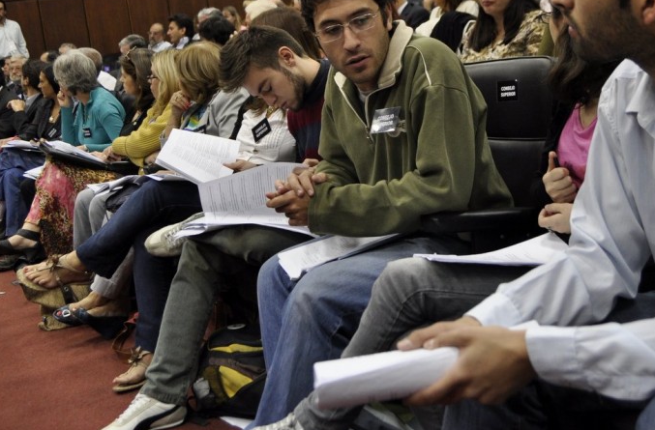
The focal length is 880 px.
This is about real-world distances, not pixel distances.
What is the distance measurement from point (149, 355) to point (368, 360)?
5.82 ft

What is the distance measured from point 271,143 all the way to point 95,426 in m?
0.97

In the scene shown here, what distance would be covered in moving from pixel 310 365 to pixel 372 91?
65 cm

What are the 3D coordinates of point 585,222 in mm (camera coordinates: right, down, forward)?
(380, 11, 1296)

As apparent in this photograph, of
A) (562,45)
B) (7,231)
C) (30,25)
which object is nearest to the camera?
(562,45)

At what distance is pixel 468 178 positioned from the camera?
1.83 m

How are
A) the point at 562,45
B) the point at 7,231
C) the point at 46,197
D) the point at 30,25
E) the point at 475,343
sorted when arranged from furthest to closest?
the point at 30,25
the point at 7,231
the point at 46,197
the point at 562,45
the point at 475,343

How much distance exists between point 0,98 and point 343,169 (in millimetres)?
5030

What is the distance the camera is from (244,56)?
97.6 inches

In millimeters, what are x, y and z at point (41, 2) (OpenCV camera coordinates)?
(-3297, -2450, 10002)

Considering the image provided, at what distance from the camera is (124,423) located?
2.29 m

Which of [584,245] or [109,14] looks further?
[109,14]

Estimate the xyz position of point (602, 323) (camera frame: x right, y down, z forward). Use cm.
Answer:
(39, 15, 125)

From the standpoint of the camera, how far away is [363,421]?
6.06ft

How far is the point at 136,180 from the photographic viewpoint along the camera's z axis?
10.4 feet

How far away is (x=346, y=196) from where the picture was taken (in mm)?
1893

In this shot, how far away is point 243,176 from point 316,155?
298 mm

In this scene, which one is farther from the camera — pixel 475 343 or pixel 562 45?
pixel 562 45

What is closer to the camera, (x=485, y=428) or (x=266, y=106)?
(x=485, y=428)

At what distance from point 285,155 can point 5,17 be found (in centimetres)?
802

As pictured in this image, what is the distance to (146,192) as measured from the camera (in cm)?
274

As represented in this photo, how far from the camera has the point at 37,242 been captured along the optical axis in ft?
13.8

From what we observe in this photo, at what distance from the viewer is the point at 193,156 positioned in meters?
2.55
